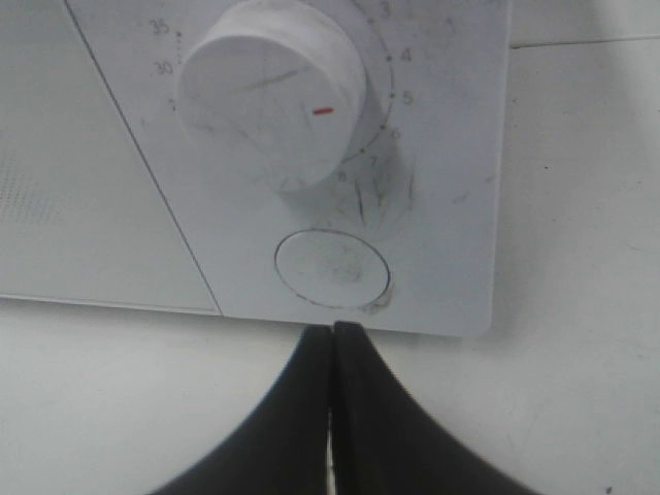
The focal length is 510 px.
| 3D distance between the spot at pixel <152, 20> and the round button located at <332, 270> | 0.084 metres |
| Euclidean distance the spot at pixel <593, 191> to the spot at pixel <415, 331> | 0.127 metres |
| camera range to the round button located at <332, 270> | 0.159 metres |
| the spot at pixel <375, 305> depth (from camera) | 0.167 metres |
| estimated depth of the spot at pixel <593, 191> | 0.241 metres |
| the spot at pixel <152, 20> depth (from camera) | 0.115 metres |
